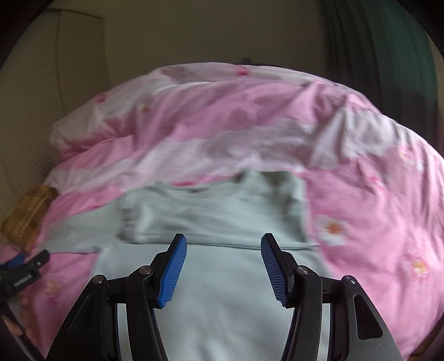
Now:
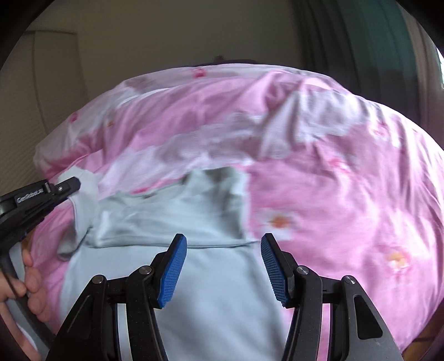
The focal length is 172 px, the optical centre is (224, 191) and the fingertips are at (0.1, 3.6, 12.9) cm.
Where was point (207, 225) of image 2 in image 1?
[268, 227]
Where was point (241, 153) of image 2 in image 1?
[293, 159]
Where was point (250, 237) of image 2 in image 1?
[314, 241]
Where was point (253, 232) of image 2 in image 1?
[315, 236]
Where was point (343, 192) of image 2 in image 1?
[380, 207]
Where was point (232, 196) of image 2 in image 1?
[293, 201]
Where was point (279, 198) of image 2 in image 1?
[332, 207]
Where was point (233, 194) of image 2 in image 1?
[294, 199]
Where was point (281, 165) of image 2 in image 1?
[329, 175]
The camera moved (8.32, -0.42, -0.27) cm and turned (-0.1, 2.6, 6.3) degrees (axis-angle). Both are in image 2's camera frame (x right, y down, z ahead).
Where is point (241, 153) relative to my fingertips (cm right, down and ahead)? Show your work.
Same point in image 1: (293, 159)
Lens distortion: too large to triangulate
Depth by eye ≈ 34.0 cm
Right of the camera ≈ 3.5 cm
Down from the camera ≈ -7.6 cm
From the fingertips = (right, down, depth) − fingertips = (3.5, -7.6, 34.0) − (0.1, 3.6, 12.9) = (3.4, -11.2, 21.1) cm
Between the fingers? no
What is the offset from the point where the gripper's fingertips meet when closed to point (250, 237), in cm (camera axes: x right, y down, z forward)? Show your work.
Same point in image 1: (314, 241)
Lens distortion: too large to triangulate
Depth by eye ≈ 21.1 cm
Right of the camera ≈ 3.4 cm
Down from the camera ≈ 5.9 cm
From the fingertips = (right, down, depth) − fingertips = (3.4, 5.9, 21.1) − (0.1, 3.6, 12.9) = (3.3, 2.3, 8.2) cm
Between the fingers? no
